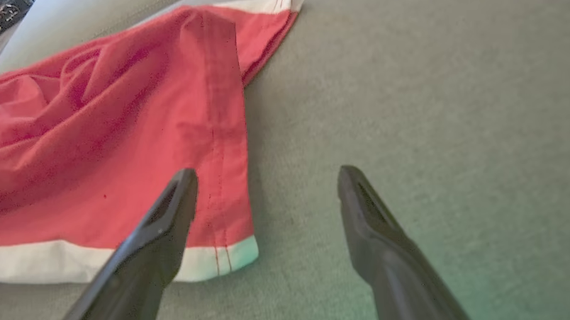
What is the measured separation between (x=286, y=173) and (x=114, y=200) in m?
0.093

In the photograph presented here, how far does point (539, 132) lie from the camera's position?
0.144 metres

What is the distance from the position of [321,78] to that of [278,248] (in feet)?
0.335

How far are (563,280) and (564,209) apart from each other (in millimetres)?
25

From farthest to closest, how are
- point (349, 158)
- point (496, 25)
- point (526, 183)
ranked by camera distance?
point (496, 25), point (349, 158), point (526, 183)

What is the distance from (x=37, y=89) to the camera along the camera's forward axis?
9.85 inches

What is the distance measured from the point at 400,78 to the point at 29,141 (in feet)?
0.702

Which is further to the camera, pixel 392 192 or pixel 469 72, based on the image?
pixel 469 72

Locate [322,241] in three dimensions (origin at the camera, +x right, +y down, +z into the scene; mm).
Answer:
(15, 34, 147)

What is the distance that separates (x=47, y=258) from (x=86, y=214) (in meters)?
0.028

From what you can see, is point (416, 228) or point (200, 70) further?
point (200, 70)

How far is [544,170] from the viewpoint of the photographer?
0.442 ft

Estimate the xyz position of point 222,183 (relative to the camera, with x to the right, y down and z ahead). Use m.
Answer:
(-0.028, 0.011, 0.156)

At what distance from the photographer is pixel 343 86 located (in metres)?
0.192

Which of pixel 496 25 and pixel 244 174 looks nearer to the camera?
pixel 244 174

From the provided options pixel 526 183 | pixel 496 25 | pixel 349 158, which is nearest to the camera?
pixel 526 183

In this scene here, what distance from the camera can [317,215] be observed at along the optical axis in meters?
0.154

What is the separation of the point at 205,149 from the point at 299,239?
6.0cm

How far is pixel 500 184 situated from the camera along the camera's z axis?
0.451 ft

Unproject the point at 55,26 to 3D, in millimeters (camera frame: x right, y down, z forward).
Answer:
(-416, -243, 596)

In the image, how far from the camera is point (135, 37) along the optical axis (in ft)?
0.637

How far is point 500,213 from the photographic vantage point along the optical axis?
13.2 centimetres

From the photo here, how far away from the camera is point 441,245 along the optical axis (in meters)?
0.132
